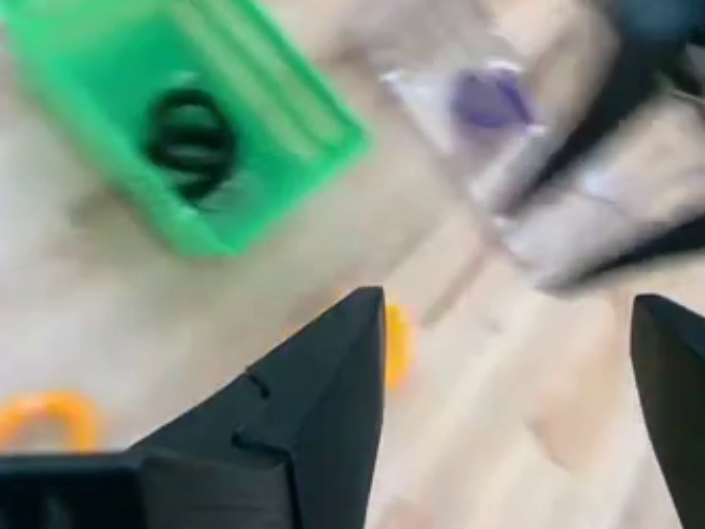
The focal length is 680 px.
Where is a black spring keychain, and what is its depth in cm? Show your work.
Location: (190, 146)
Edges: (158, 102), (226, 180)
Size in the image = sqrt((226 - 158)^2 + (180 - 102)^2) = 103 px
Real size ≈ 6.0 cm
Distance from the camera = focal length * real size / size in the image = 680 * 6.0 / 103 = 39.6 cm
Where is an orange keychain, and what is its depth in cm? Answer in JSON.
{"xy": [51, 405], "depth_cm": 30.7}
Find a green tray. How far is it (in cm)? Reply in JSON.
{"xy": [139, 24], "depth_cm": 38.7}
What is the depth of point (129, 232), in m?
0.360
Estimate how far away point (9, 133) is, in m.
0.345
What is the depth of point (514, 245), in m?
0.494
